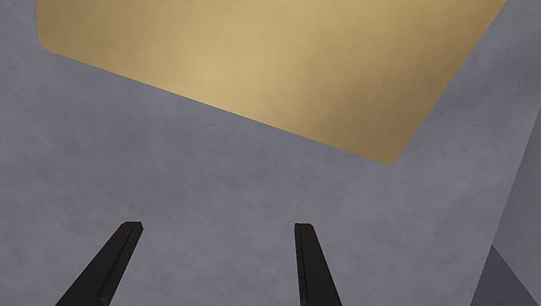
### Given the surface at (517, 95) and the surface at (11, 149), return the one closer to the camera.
the surface at (517, 95)

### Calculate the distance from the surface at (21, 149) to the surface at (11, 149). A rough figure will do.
about 2 cm

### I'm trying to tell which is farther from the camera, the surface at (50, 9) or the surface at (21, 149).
the surface at (21, 149)

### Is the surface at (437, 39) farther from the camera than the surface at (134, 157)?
no

